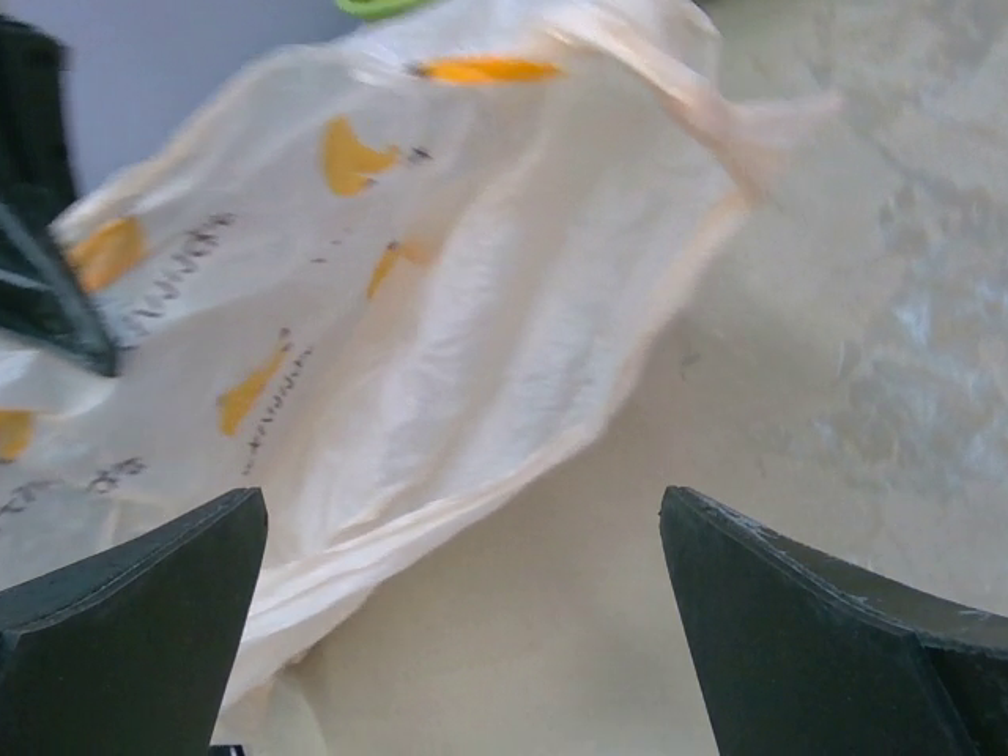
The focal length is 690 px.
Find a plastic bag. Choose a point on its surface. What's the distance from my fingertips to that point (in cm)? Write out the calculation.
Where the fingertips would meet: pixel (459, 508), depth ~ 14.8 cm
Plastic bag: pixel (402, 251), depth ~ 26.2 cm
Ahead = object depth - fingertip depth = 26.2 - 14.8 = 11.4 cm
Right of the fingertips ~ -2.3 cm
Down from the fingertips ~ -7.8 cm
Straight-line distance = sqrt(ahead**2 + right**2 + down**2) = sqrt(11.4**2 + (-2.3)**2 + (-7.8)**2) = 14.0 cm
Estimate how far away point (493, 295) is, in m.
0.245
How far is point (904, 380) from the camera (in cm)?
32.7
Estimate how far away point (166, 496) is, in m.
0.287
